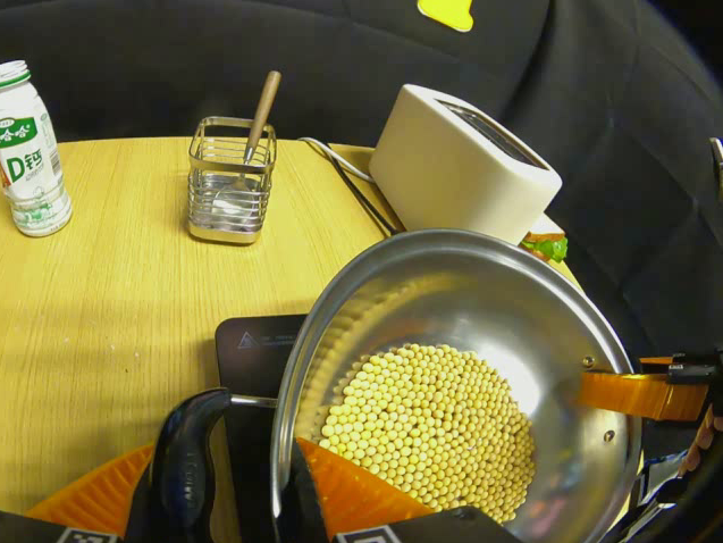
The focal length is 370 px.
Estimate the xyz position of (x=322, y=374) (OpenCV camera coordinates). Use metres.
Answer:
(-0.018, 0.062, 0.188)

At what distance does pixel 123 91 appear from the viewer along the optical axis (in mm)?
410

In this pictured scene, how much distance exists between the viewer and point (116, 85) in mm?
396

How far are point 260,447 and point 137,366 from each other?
12.7 cm

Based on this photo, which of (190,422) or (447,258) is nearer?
(190,422)

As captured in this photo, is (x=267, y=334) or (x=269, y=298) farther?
(x=269, y=298)

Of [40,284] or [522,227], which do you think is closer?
[40,284]

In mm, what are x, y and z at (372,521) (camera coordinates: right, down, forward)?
(12, 76, 80)

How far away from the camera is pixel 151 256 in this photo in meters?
0.297

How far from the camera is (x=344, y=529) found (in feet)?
0.245

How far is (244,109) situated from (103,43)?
26.7cm

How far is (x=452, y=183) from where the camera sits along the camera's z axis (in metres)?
0.362

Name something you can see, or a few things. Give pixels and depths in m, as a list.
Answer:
- bottle (25,165): 0.197 m
- steel pot (462,295): 0.258 m
- cooktop (252,347): 0.213 m
- stick (265,108): 0.325 m

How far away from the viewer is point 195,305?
0.280 metres

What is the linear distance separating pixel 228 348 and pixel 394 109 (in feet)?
1.288

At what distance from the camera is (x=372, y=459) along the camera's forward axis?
18.6 cm

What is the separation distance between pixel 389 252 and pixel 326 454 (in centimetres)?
12.3

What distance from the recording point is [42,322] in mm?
207
